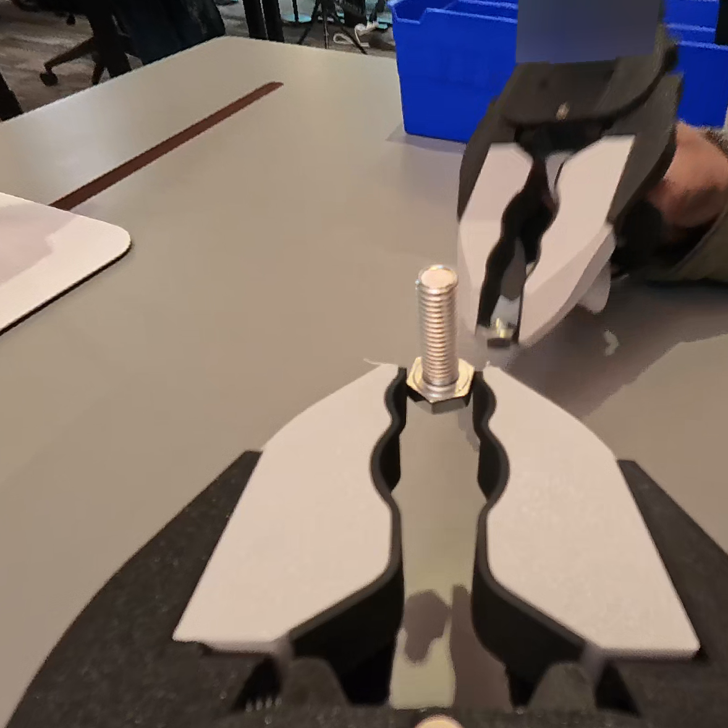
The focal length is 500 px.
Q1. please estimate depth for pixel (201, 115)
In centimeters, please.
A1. roughly 56.7 cm

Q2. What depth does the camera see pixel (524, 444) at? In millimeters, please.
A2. roughly 93 mm

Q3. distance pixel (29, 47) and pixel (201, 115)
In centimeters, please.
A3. roughly 394.5 cm

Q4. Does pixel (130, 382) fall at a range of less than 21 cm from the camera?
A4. no

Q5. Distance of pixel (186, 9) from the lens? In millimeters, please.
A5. roughly 2879 mm

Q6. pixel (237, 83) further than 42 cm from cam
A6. yes

